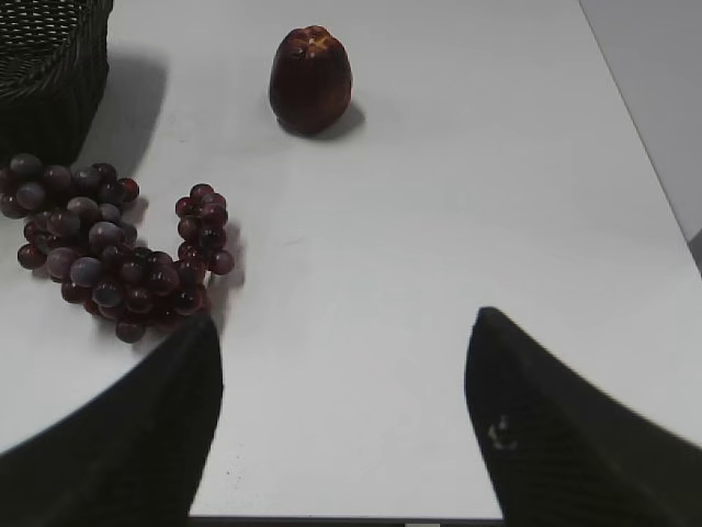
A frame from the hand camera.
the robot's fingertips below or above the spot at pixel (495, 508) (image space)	Above
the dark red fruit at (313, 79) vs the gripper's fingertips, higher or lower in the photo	Higher
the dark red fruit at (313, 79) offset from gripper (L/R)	Left 20 mm
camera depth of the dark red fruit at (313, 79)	402 mm
